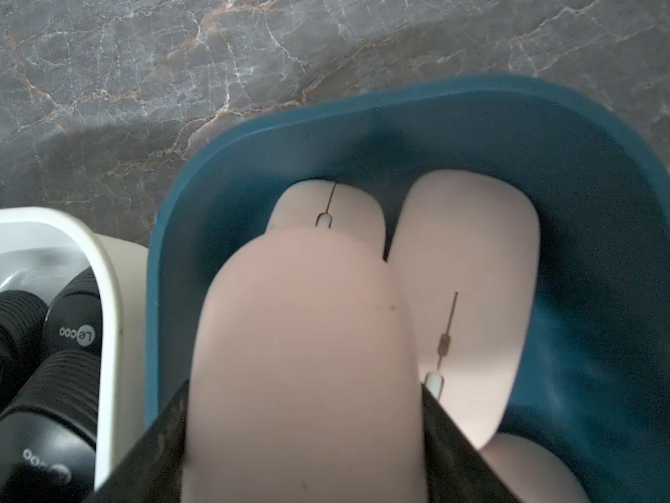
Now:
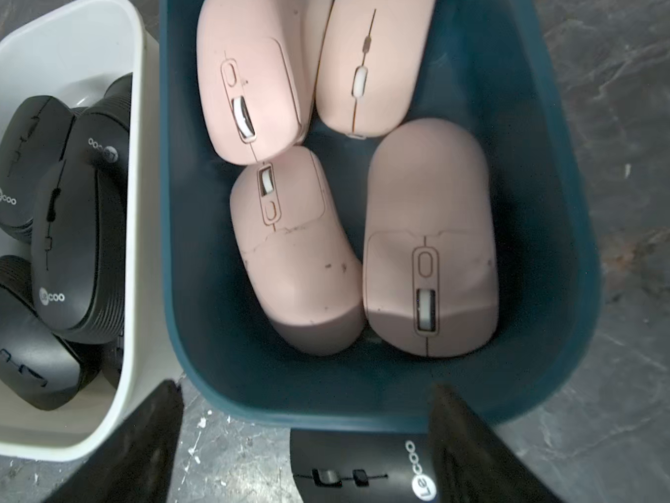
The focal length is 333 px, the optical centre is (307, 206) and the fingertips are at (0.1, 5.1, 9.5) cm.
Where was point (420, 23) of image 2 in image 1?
[519, 326]
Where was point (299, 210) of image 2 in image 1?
out of view
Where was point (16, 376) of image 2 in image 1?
out of view
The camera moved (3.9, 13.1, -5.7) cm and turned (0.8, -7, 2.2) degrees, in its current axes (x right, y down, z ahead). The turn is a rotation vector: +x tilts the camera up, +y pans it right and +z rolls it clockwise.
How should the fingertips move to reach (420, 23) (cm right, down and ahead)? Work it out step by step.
Same point in image 1: (519, 326)
Lens distortion: small
Without the rotation = (519, 326) rotated by (-0.8, 7, -2.2) degrees = (588, 333)
Shift in y = 333 - 23 = 310 px
Pixels from centre = 333 - 206 = 127 px
Depth = (focal length × move down - pixels from centre × move ahead) / shift = (333 × 13.1 - 127 × (-5.7)) / 310 = (4362.3 - (-723.9)) / 310 = 5086.2 / 310 = 16.4 cm
Right of the camera ≈ 5.6 cm
Down from the camera ≈ -8.5 cm
From the fingertips = (right, down, depth) - fingertips = (5.6, -8.5, 16.4) - (0.1, 5.1, 9.5) = (5.5, -13.6, 6.9) cm
Between the fingers? no
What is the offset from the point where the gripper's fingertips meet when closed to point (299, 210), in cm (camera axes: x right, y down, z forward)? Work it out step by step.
Same point in image 1: out of view, so can't triangulate
Depth by eye ≈ 17.0 cm
Right of the camera = (x - centre x) × depth / focal length = (299 - 307) × 17.0 / 333 = -0.4 cm
Down from the camera = (y - centre y) × depth / focal length = (210 - 206) × 17.0 / 333 = 0.2 cm
From the fingertips = (right, down, depth) - fingertips = (-0.4, 0.2, 17.0) - (0.1, 5.1, 9.5) = (-0.5, -4.9, 7.5) cm
Between the fingers? no
